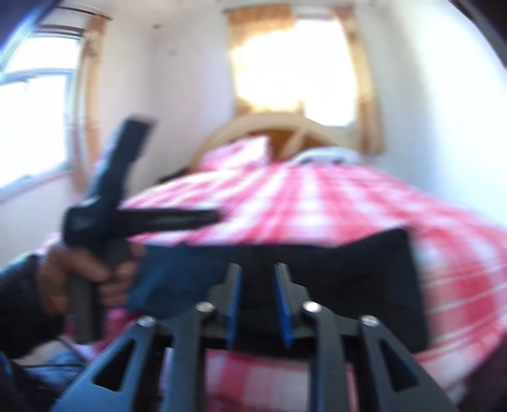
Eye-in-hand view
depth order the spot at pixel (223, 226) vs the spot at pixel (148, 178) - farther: The spot at pixel (148, 178)
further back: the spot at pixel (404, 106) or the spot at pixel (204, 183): The spot at pixel (404, 106)
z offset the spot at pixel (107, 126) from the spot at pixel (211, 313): 1.28 meters
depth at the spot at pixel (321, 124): 1.65 meters
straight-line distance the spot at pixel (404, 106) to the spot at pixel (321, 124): 1.05 meters
